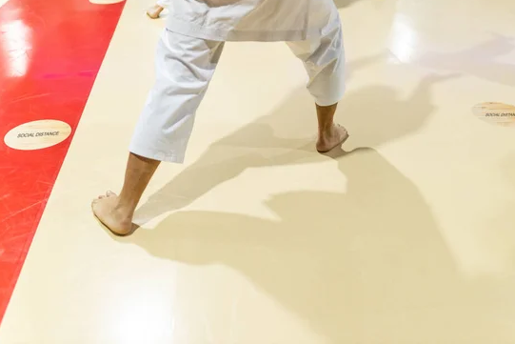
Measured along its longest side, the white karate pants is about 2.4 ft.
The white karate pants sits 8.9 ft from the camera.
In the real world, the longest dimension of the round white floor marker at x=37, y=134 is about 1.0 ft.
